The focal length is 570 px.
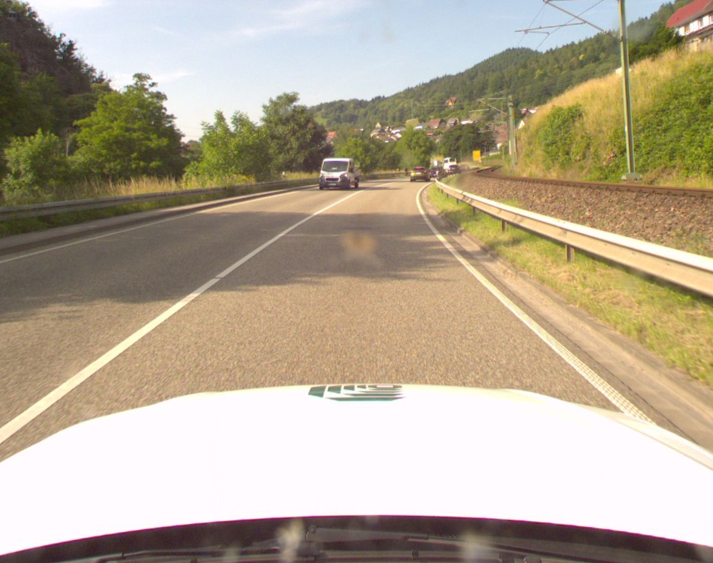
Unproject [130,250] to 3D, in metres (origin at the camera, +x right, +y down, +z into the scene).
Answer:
(-4.17, -0.58, 10.56)

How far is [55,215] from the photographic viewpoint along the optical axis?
1480 cm

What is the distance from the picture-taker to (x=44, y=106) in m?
15.2

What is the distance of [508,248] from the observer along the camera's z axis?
32.5 feet

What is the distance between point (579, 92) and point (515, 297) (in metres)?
35.2

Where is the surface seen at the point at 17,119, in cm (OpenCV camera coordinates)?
(-905, -424, 1457)

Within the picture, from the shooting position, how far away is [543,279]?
747 cm

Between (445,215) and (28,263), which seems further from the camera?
(445,215)

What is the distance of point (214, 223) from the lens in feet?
51.6

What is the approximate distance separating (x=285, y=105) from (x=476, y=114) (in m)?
19.2

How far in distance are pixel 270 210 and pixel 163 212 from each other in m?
4.46

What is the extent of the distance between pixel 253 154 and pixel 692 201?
30023mm

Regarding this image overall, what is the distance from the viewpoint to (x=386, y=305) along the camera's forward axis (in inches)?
261

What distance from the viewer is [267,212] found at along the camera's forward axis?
1956 centimetres

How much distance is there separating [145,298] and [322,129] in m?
49.0

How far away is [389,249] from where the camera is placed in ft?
36.2

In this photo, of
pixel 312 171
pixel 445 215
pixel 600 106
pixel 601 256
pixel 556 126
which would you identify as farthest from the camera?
pixel 312 171

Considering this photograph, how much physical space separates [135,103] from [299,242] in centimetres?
4366

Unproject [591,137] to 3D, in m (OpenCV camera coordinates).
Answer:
(12.61, -7.65, 30.15)

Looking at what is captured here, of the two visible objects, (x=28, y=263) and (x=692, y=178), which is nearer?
(x=28, y=263)

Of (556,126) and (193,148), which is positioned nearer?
(556,126)

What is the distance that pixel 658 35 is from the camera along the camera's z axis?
46.5 m

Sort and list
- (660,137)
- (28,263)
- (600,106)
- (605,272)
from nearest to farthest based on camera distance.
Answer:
1. (605,272)
2. (28,263)
3. (660,137)
4. (600,106)
